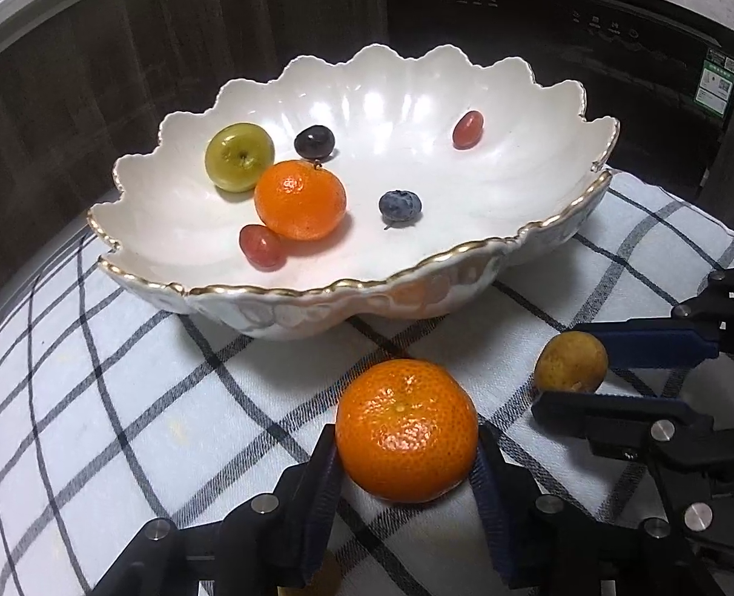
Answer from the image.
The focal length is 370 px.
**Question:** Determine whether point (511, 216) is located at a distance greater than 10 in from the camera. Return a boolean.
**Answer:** False

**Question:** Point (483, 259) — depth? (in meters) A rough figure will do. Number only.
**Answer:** 0.09

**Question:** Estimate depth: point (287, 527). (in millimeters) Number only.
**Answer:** 67

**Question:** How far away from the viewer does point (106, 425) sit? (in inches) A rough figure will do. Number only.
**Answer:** 6

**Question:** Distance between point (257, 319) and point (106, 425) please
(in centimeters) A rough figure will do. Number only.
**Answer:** 12

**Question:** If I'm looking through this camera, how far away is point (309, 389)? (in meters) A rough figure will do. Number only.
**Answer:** 0.15

